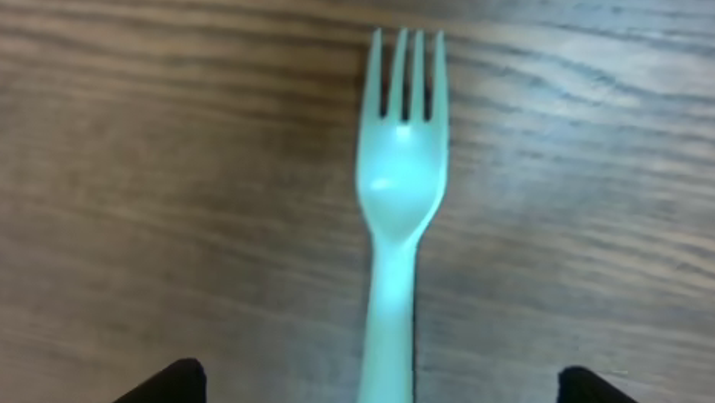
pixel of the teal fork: (398, 190)
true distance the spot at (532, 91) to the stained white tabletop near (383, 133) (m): stained white tabletop not found
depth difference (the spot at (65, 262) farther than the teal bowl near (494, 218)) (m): no teal bowl in view
